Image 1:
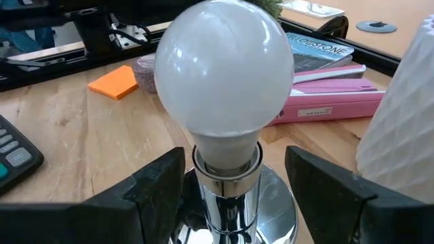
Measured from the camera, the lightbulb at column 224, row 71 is 2.3 inches away.
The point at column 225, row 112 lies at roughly 2.4 inches from the camera.
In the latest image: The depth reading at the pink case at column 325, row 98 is 9.3 inches.
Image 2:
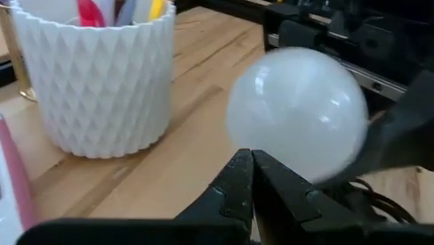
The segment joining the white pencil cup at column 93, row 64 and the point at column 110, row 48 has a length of 0.7 inches.
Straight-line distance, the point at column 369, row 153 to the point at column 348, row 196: 4.8 inches.
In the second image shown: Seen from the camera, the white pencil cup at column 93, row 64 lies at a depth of 7.7 inches.
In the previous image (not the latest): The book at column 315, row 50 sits 14.5 inches from the camera.
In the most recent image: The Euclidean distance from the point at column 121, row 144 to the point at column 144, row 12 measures 4.7 inches.
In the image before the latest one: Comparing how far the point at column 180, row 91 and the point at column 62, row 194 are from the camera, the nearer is the point at column 180, row 91.
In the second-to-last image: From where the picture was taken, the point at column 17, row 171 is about 8.5 inches away.
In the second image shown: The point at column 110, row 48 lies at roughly 7.5 inches from the camera.
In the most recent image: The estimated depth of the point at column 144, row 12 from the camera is 10.0 inches.
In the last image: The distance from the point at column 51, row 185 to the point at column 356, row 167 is 8.7 inches.
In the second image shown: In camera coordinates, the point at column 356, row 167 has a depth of 5.6 inches.
